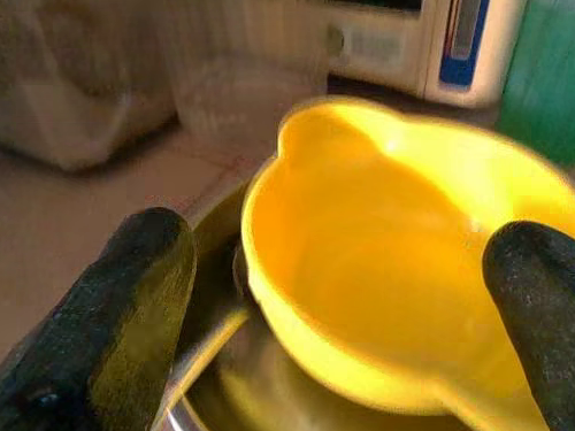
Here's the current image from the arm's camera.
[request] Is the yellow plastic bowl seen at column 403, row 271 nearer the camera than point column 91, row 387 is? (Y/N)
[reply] N.
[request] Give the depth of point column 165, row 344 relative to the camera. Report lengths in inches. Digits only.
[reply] 3.2
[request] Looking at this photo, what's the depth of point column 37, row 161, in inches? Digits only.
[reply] 11.7
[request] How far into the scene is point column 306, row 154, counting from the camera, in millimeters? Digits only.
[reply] 182
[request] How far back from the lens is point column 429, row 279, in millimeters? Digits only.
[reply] 169
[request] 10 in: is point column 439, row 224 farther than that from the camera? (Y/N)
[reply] N.
